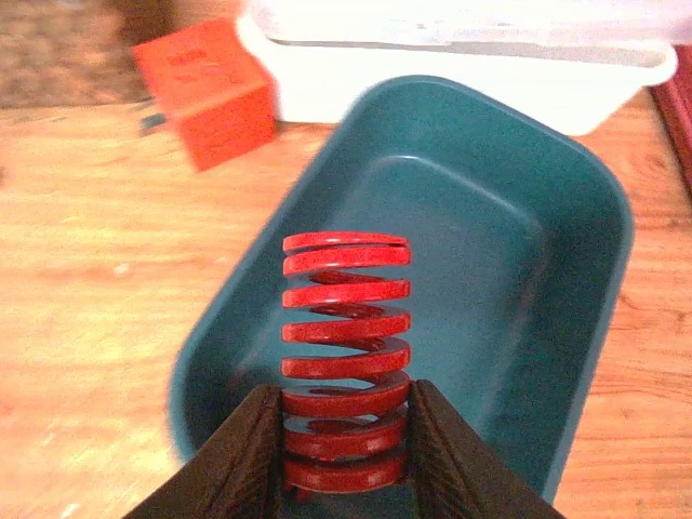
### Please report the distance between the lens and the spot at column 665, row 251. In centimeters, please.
Approximately 29.4 cm.

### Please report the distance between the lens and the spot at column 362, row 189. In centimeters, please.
Approximately 28.0 cm.

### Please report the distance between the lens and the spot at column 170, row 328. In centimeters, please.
Approximately 24.2 cm.

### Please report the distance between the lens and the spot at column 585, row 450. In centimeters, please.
Approximately 24.0 cm.

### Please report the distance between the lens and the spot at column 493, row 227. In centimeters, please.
Approximately 28.1 cm.

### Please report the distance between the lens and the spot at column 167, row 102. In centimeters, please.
Approximately 22.8 cm.

